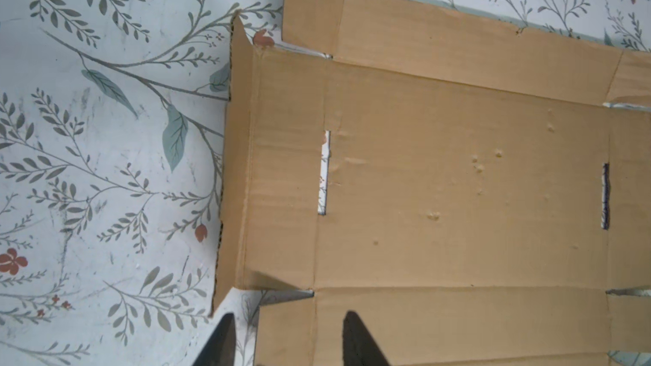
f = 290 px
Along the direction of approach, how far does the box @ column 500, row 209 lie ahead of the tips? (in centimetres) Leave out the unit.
13.8
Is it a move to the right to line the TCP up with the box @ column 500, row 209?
Yep.
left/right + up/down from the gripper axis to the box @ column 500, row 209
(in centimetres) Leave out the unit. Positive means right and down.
[18.1, 5.2]
